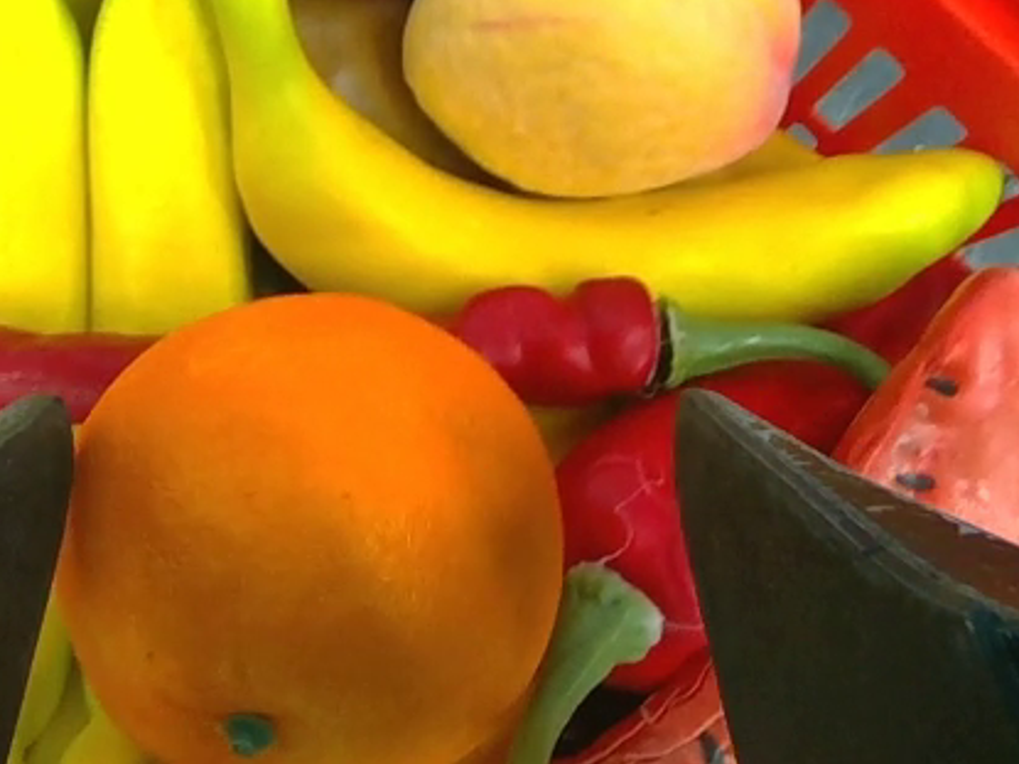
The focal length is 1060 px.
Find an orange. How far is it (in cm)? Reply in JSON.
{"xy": [310, 568], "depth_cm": 13.0}
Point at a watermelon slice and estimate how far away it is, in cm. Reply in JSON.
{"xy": [983, 433], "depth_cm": 17.8}
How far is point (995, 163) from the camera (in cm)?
21.3
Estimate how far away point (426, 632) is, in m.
0.132
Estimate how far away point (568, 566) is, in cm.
17.3
